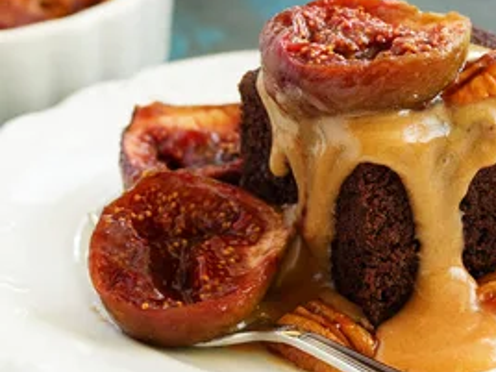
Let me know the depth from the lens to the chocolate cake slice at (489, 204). About 26.1 in.
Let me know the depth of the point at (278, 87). About 25.6 in.
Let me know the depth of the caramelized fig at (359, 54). About 25.3 in.
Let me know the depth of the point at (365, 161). About 25.2 in.
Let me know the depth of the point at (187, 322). About 24.9 in.
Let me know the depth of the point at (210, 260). About 25.5 in.
